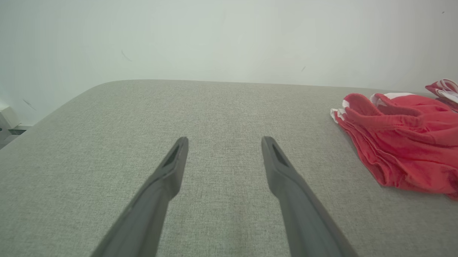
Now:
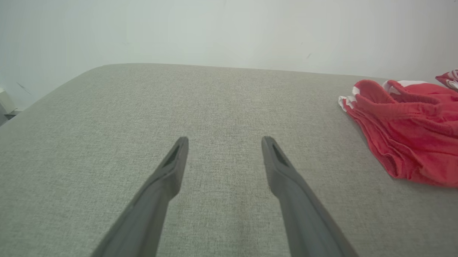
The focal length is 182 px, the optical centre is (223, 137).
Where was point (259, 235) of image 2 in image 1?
[256, 242]
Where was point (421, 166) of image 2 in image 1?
[406, 174]
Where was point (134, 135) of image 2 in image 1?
[138, 150]
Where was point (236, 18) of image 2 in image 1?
[233, 35]
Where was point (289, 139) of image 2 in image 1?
[283, 151]
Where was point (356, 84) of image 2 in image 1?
[345, 97]
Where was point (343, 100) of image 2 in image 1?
[335, 112]
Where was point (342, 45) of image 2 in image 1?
[335, 58]
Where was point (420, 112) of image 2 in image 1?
[403, 123]
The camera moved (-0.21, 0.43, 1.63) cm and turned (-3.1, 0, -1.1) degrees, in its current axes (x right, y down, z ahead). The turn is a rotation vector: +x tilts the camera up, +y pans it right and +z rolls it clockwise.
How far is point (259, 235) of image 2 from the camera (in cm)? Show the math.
In image 1: (256, 242)
Lens distortion: small
With the camera's turn undone = (256, 242) rotated by (3.1, 0, 1.1) degrees = (253, 230)
Shift in x = 253 − 259 = -6 px, too small to triangulate
Depth ≈ 15.0 cm
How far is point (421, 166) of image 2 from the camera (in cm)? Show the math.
In image 1: (406, 174)
Lens distortion: too large to triangulate
Depth ≈ 17.1 cm
